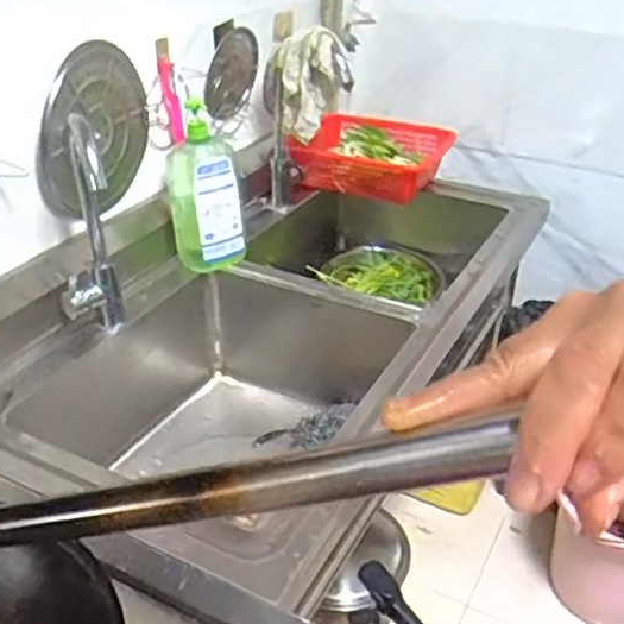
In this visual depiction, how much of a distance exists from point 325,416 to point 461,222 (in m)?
0.61

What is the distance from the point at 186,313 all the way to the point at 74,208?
310 millimetres

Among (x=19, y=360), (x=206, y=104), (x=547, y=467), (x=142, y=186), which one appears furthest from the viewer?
(x=206, y=104)

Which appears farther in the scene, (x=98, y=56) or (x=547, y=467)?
(x=98, y=56)

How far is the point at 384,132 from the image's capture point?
161.9cm

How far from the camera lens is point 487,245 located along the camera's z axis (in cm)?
138.6

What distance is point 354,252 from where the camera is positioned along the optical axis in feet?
5.72

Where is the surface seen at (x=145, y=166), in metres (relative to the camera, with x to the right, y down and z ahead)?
(-0.294, -0.256, 1.311)

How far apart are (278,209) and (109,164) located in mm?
447

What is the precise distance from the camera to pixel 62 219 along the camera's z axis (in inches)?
45.73

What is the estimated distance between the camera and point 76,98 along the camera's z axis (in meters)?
1.09

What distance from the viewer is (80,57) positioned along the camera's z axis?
1.07 meters

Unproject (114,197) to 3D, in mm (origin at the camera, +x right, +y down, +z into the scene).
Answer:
(-333, -192, 1250)

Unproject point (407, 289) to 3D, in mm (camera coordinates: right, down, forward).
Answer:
(206, -49, 1615)

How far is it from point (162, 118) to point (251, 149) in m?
0.32

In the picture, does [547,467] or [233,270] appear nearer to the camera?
[547,467]

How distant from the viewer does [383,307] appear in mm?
1210

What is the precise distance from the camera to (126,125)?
1217 millimetres

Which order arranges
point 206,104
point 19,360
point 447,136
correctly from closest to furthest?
1. point 19,360
2. point 206,104
3. point 447,136

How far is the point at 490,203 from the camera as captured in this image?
1606 millimetres

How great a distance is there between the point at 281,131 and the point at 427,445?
128.1 cm

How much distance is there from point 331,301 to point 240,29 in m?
0.57
